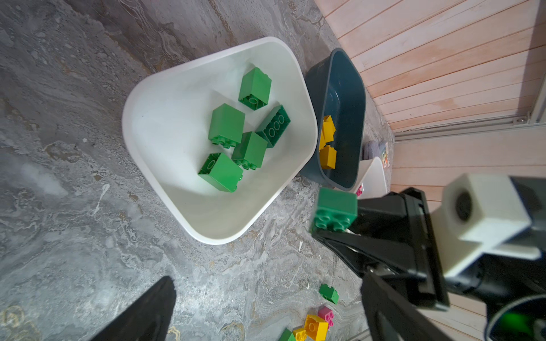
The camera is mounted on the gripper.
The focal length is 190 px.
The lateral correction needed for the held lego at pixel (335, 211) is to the right.
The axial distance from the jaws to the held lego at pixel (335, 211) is 7 centimeters.
